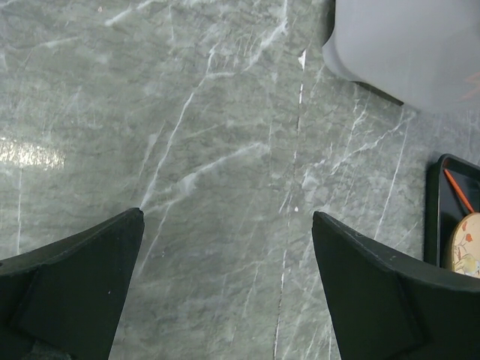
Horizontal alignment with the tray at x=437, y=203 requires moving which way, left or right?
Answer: Right.
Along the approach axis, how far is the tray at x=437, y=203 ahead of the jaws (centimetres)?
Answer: Roughly 16.8 centimetres.
